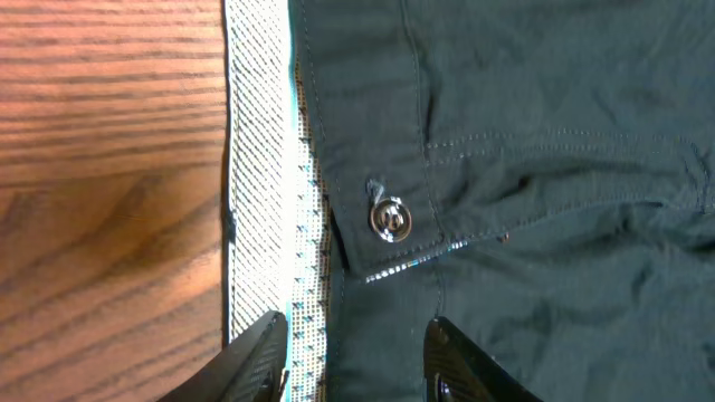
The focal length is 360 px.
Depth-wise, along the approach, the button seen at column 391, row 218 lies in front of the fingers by 4.7 centimeters.
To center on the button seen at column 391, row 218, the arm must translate right.
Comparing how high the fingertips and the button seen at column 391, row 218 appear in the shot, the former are lower.
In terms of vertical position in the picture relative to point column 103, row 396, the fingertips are further up.
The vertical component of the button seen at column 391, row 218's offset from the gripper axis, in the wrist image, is 0.8 centimeters up.
